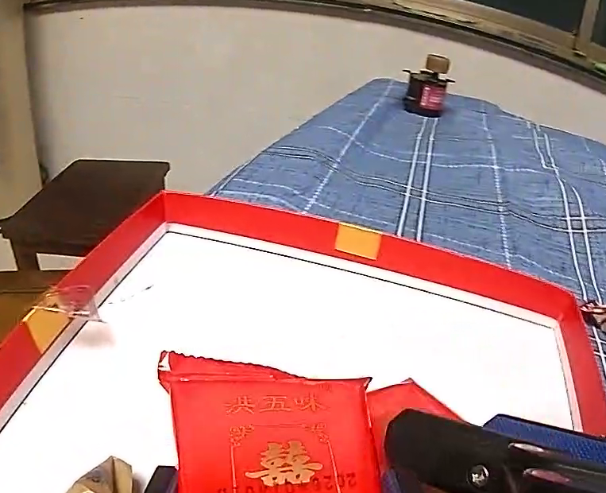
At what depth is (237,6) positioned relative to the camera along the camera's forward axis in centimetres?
144.1

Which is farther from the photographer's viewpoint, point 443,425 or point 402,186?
point 402,186

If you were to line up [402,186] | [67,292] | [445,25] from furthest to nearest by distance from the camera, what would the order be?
[445,25] > [402,186] > [67,292]

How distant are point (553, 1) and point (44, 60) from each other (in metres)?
1.82

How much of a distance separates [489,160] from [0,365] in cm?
47.8

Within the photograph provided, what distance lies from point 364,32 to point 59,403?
1.42 metres

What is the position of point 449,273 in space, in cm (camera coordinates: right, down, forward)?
(8.6, 1.3, 27.8)

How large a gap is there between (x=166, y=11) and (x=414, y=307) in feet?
5.19

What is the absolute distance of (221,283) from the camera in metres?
0.27

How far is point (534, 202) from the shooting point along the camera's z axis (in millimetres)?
434

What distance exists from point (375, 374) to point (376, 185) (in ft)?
0.78

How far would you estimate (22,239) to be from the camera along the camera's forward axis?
0.84 m

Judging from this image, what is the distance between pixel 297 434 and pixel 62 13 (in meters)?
1.97

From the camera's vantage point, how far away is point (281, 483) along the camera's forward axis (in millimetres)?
102

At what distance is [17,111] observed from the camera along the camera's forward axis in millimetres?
1584

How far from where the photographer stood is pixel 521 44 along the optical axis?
1.24 metres

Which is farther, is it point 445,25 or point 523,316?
point 445,25

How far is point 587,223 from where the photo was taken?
0.40m

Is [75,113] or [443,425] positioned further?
[75,113]

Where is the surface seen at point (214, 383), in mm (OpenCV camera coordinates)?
(-23, 36, 125)

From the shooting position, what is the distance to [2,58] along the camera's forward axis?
1.44 metres

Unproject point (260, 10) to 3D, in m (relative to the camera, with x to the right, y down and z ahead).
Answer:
(-0.124, -0.756, 1.429)

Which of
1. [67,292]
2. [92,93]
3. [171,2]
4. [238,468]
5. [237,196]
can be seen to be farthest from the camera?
[92,93]
